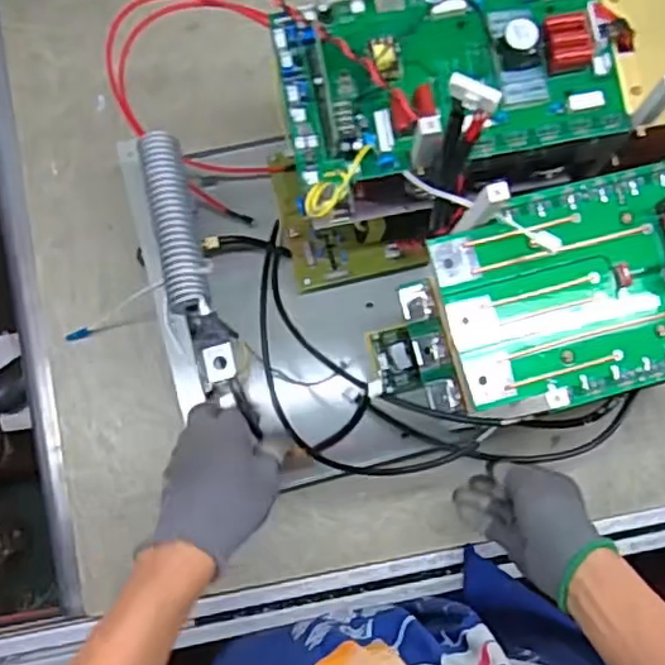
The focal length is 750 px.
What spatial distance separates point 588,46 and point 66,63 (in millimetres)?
489

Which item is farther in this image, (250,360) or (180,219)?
(250,360)

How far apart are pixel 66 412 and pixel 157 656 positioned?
320 millimetres

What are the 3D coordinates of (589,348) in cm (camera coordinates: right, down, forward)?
(17.0, 1.1, 48.8)

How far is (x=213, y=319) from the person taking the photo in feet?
1.80

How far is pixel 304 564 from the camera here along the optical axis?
709 mm

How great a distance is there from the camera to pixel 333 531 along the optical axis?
714 millimetres

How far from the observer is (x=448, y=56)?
1.741ft

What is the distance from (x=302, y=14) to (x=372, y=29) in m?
0.05

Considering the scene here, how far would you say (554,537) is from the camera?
54.0cm

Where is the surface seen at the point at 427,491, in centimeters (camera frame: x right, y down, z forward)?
(9.2, 15.3, 71.1)

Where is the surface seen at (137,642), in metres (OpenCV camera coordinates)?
(-0.115, 0.184, 0.442)

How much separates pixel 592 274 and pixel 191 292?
0.28 metres

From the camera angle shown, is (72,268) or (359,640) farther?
(72,268)

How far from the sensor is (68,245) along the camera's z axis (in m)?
0.73

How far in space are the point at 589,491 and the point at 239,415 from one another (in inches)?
14.82

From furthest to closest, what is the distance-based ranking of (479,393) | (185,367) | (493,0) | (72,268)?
1. (72,268)
2. (185,367)
3. (493,0)
4. (479,393)

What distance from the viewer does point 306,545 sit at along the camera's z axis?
711 millimetres

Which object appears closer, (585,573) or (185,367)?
(585,573)

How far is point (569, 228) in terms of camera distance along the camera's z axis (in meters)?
0.50

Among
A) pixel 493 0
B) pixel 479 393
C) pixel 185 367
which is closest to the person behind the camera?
pixel 479 393

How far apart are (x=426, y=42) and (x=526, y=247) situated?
15.9 cm

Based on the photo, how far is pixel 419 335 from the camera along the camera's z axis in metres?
0.62
